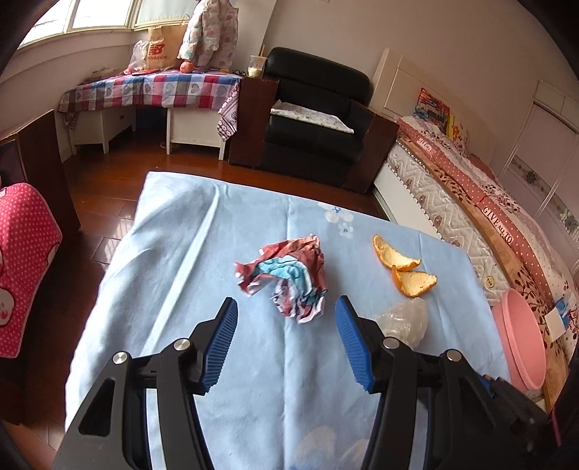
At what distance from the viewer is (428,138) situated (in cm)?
100.9

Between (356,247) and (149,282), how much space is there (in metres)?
0.230

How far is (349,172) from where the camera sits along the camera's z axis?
130.1 centimetres

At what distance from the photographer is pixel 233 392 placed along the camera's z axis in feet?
0.432

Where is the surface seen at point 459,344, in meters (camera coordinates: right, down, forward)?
(0.220, 0.128, 0.204)

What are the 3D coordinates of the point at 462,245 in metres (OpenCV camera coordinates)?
(0.690, 0.000, 0.686)

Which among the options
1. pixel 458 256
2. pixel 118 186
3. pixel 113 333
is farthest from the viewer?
pixel 118 186

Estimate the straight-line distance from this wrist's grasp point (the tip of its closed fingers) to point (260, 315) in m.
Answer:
0.060

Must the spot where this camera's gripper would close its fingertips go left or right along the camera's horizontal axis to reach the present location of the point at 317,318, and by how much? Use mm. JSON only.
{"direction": "right", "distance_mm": 26}

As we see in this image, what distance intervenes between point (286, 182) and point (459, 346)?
1221mm

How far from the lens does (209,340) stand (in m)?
0.078

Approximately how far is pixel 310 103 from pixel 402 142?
2.253ft

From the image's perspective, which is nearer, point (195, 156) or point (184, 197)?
point (184, 197)

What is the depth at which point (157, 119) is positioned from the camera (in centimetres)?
136.8

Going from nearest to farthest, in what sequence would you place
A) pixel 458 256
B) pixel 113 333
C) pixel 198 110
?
pixel 113 333 < pixel 458 256 < pixel 198 110

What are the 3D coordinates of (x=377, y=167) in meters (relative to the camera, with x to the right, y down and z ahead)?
(0.565, -0.496, 1.277)

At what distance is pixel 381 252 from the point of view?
0.264 meters

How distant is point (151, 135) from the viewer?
1.349 meters

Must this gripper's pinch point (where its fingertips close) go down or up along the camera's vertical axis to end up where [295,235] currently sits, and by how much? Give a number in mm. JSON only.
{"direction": "up", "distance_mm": 46}

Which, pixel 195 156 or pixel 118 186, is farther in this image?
pixel 195 156

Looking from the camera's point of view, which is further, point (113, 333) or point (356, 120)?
point (356, 120)

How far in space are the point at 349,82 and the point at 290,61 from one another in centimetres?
46.7

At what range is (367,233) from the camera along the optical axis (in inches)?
11.19

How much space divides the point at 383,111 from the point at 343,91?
0.402m

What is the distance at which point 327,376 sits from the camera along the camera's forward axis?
0.515 feet

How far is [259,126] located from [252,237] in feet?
3.462

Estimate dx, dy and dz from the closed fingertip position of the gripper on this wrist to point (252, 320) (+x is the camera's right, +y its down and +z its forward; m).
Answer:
(-0.029, 0.027, 0.045)
